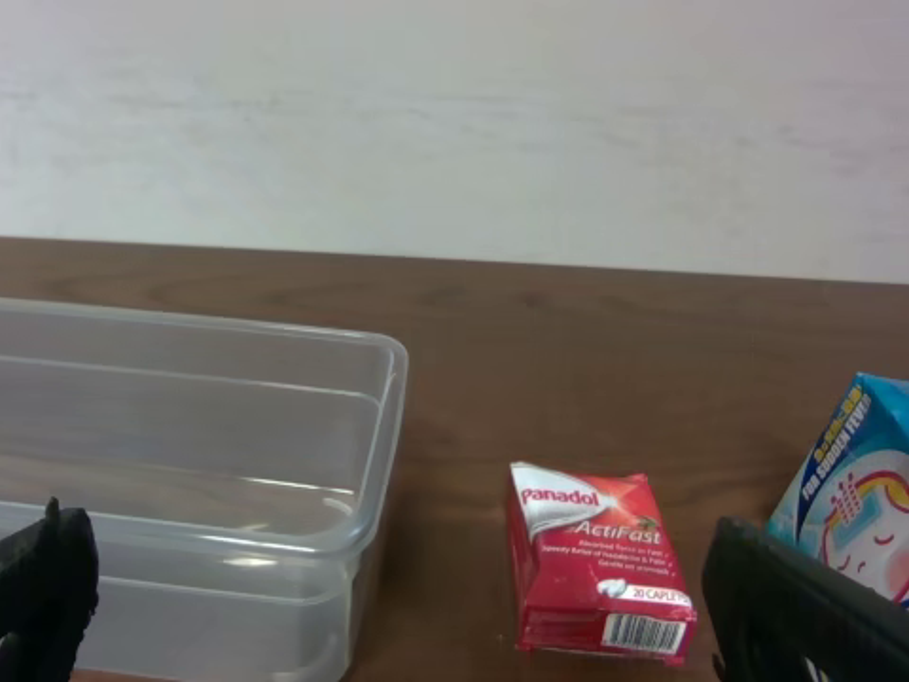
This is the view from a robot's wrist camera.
> please estimate depth for the container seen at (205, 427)
(in centimeters) Roughly is fine. Leave out the unit.
33
> Relative to where the hand is now, is the container left or right?
left
